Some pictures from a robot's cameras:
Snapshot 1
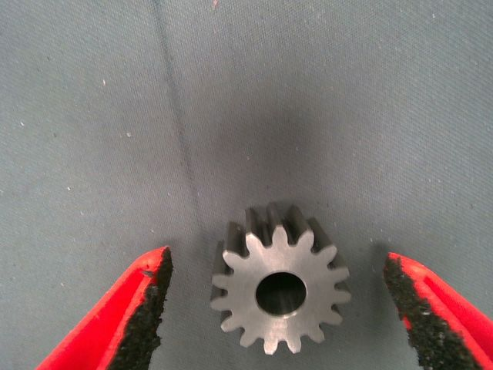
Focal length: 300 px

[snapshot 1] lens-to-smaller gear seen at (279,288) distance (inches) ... 4.0
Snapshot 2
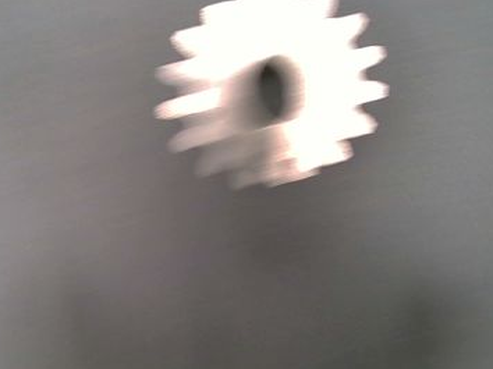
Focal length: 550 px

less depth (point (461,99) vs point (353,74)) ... point (353,74)
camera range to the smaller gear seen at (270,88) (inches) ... 4.9
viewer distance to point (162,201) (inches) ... 6.2
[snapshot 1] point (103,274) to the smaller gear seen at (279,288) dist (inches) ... 2.7
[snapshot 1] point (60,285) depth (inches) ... 4.6
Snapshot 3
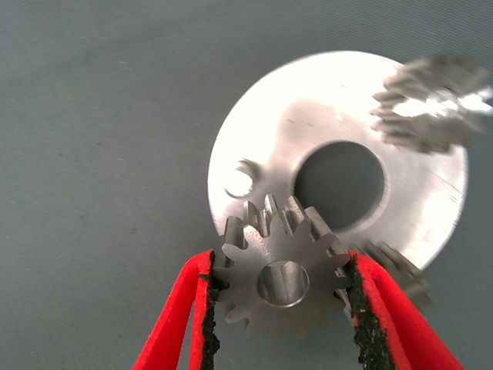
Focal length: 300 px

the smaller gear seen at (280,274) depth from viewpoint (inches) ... 3.8
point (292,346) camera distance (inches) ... 7.7
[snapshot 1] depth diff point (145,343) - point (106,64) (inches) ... -1.0
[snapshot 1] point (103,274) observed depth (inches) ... 4.5
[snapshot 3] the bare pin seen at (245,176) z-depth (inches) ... 6.2
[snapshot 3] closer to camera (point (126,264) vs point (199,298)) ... point (199,298)
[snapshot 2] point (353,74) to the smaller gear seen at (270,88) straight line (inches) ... 0.7
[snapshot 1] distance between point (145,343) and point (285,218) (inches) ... 2.4
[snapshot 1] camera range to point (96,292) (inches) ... 4.6
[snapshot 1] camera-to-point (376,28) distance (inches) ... 3.8
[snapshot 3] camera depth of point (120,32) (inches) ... 6.0
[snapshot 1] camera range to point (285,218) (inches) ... 4.3
